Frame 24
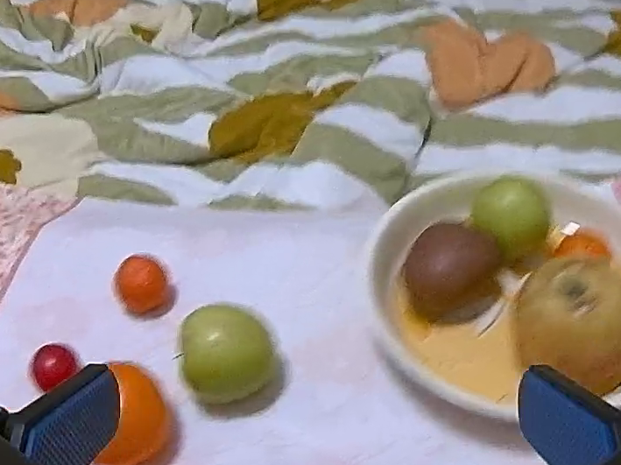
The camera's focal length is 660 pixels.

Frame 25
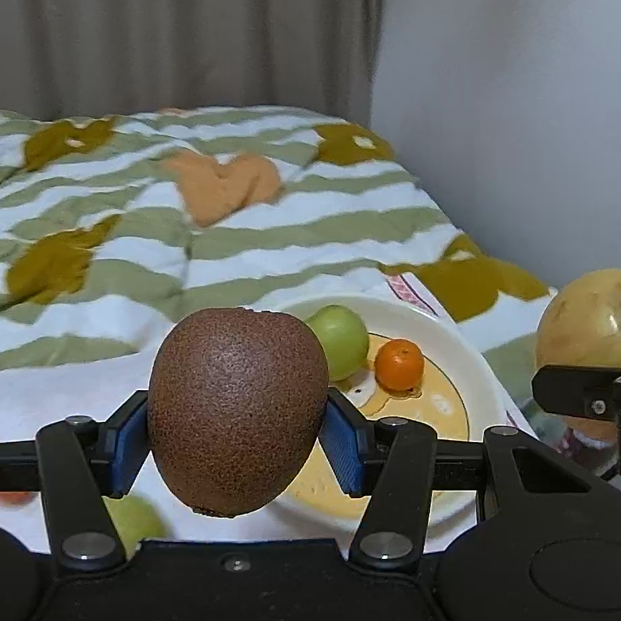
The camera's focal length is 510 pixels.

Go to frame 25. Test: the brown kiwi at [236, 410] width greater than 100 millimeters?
no
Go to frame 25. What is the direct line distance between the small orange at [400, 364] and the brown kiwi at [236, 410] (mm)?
250 millimeters
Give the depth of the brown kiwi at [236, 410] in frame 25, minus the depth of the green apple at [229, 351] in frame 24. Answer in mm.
-212 millimeters
